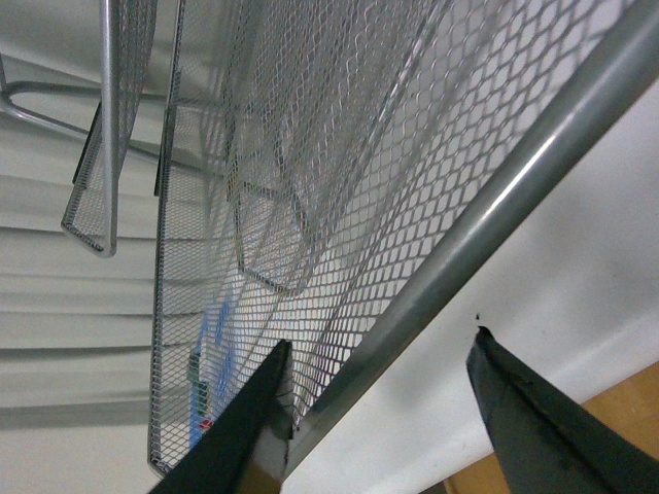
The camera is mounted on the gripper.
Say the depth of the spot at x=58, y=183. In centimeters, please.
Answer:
Estimated at 51.7 centimeters.
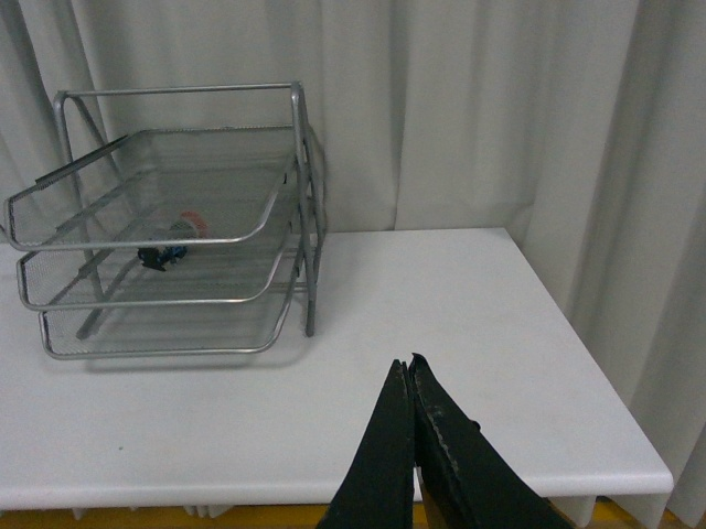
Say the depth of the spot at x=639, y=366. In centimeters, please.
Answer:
Estimated at 69.3 centimeters.
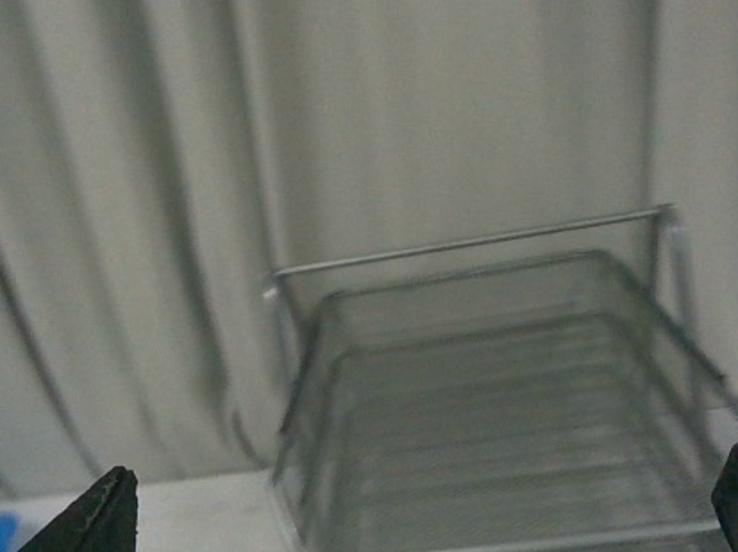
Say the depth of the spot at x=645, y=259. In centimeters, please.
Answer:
Estimated at 62.9 centimeters.
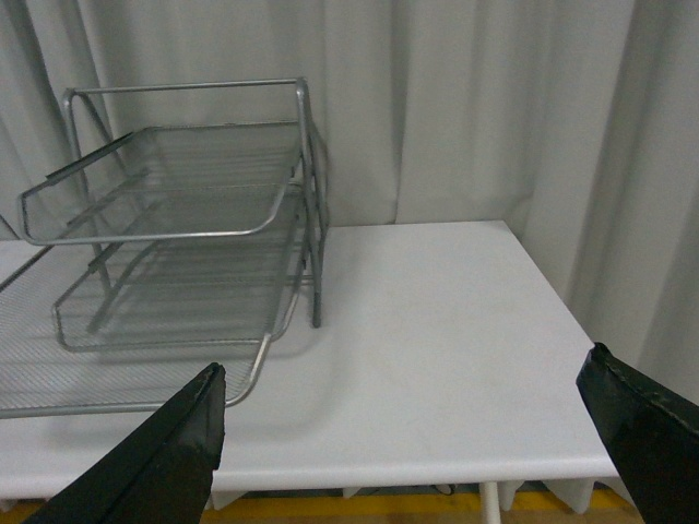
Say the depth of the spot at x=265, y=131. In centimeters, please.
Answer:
Estimated at 64.6 centimeters.
